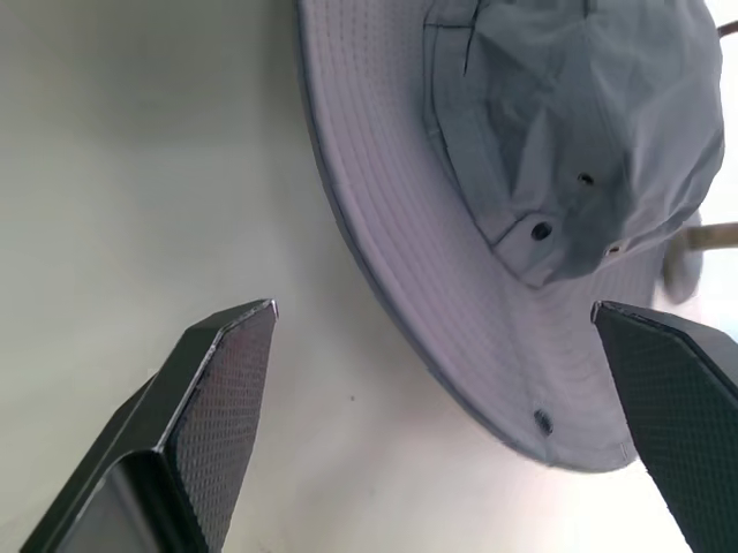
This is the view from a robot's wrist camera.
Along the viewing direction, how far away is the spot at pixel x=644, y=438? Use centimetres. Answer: I'd say 8.3 cm.
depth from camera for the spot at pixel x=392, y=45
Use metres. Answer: Depth: 0.158 m.
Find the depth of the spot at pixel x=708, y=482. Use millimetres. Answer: Estimated at 69 mm.
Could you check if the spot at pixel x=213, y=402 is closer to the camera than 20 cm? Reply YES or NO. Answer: YES
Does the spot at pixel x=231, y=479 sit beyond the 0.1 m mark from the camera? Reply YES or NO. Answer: NO
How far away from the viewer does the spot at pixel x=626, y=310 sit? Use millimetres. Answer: About 94 mm from the camera.
